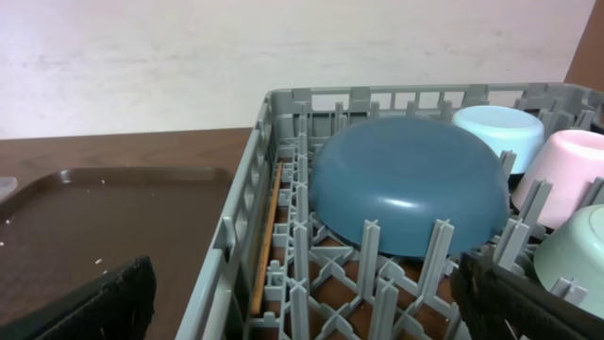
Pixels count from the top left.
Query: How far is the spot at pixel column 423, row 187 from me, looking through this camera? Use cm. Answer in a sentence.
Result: Along the camera's viewing axis, the spot at pixel column 423, row 187 is 25.2 centimetres out.
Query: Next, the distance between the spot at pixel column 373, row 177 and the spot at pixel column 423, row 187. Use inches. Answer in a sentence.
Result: A string stretched from the spot at pixel column 373, row 177 to the spot at pixel column 423, row 187 would measure 1.7 inches.
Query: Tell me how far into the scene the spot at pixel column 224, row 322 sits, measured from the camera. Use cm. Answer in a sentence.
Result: In this image, the depth of the spot at pixel column 224, row 322 is roughly 18.9 centimetres.
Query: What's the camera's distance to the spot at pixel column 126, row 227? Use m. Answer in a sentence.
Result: The spot at pixel column 126, row 227 sits 0.367 metres from the camera.
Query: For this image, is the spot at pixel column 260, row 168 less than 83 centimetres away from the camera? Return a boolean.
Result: true
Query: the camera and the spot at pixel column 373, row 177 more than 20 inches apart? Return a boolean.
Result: false
